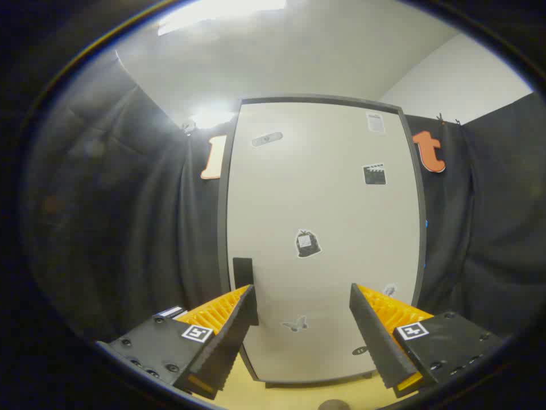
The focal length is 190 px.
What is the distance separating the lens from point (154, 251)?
2.455 feet

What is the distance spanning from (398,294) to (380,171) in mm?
251

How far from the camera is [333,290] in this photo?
0.814ft

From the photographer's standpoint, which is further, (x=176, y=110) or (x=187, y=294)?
(x=176, y=110)

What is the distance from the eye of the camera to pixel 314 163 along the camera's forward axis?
0.283 meters

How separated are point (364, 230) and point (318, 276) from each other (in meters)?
0.108

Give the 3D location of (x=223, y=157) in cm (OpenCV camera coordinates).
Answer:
(-8.6, -9.2, 30.3)

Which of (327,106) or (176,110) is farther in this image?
(176,110)

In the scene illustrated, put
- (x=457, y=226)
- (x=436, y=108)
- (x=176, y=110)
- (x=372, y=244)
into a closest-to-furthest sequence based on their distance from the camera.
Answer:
1. (x=372, y=244)
2. (x=457, y=226)
3. (x=436, y=108)
4. (x=176, y=110)

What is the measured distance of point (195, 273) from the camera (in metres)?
0.806

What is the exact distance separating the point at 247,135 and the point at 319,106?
0.147 m

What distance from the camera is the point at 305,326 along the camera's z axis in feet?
0.794

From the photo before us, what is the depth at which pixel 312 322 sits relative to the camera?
242 mm

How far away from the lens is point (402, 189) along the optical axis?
260mm

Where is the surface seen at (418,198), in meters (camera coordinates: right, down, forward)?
(0.251, -0.016, 0.252)

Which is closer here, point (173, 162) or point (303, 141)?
point (303, 141)

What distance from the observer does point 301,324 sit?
0.798ft

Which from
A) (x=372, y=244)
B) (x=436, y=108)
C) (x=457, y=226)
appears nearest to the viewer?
(x=372, y=244)

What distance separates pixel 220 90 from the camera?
149.7 centimetres

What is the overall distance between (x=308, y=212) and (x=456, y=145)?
898mm

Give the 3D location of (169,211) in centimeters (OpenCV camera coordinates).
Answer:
(-54.9, 3.2, 87.1)

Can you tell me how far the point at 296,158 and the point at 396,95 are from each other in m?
1.655

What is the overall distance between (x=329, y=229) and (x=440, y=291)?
832 mm
